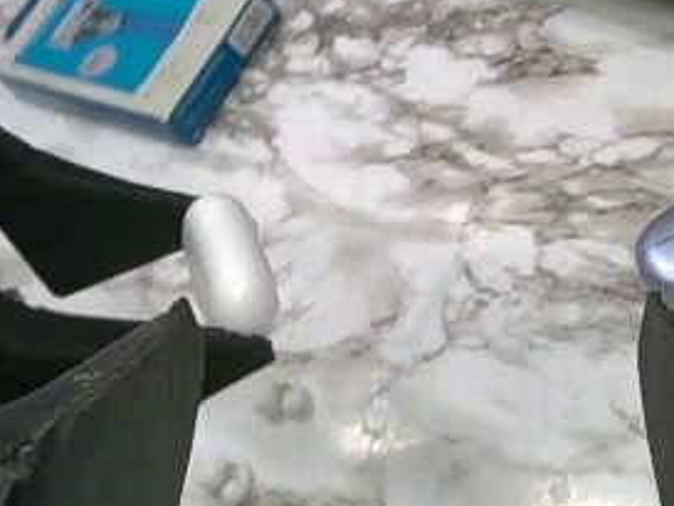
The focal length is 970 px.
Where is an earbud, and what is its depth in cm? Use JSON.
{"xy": [220, 240], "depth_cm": 36.4}
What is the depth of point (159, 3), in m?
0.668
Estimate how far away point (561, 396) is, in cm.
45.8
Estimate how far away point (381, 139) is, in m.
0.575
